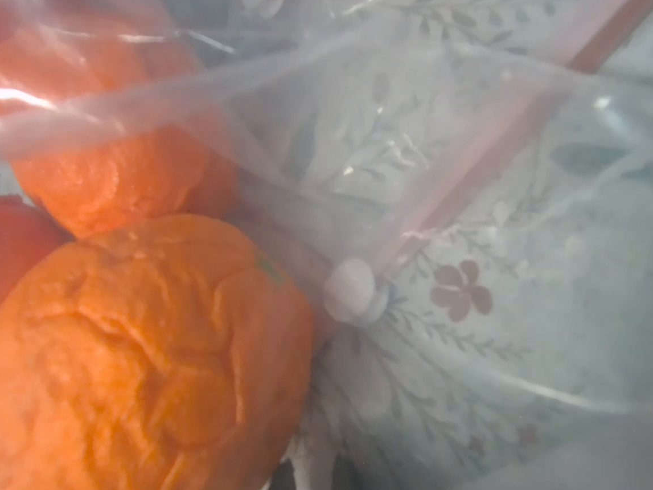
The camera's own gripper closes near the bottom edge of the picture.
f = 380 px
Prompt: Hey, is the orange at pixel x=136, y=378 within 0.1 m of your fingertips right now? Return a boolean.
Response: true

